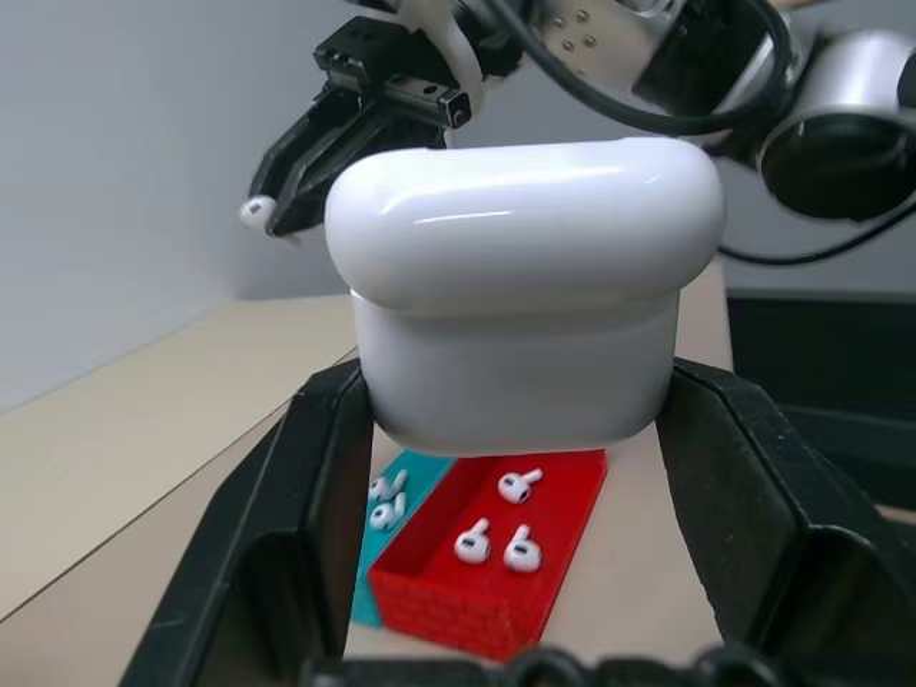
Prompt: In millimetres, what is the displacement from the camera's optical center to the earbud? Use the axes x right, y down, z forward.
Response: (8, 101, 288)

